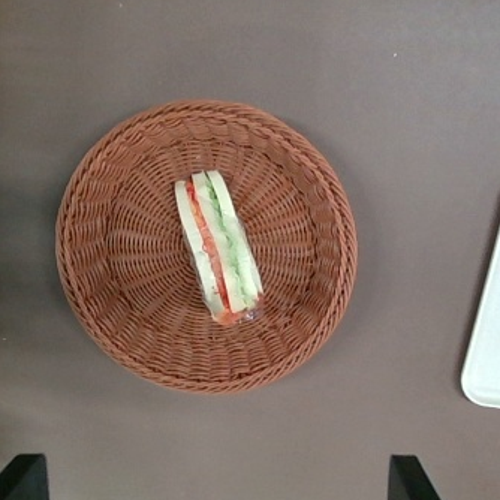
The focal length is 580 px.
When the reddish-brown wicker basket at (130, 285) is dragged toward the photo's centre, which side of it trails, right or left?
Left
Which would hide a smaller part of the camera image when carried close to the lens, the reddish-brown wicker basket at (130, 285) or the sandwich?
The sandwich
